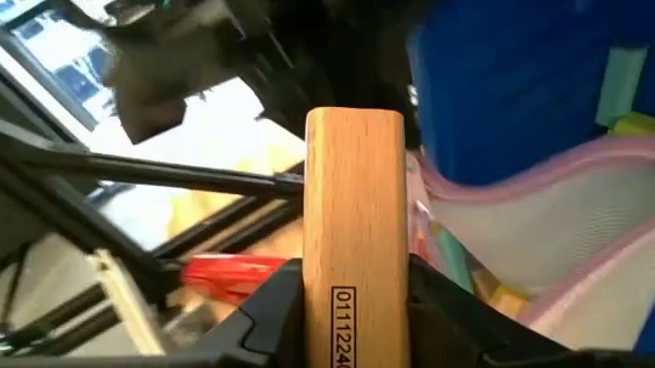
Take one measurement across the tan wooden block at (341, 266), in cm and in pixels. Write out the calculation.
Physical size ≈ 2.3 cm
Opposite edges: (303, 267), (407, 266)
Apparent size = √((407 - 303)² + (267 - 266)²) = 104 px
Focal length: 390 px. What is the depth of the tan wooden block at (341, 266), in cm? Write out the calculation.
Distance from the camera = focal length · physical size / apparent size = 390 · 2.3 / 104 = 8.6 cm
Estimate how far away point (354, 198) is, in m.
0.091
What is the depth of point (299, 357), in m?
0.072
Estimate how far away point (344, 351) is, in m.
0.082
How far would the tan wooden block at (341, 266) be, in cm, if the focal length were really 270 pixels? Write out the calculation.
Distance from the camera = focal length · physical size / apparent size = 270 · 2.3 / 104 = 6.0 cm
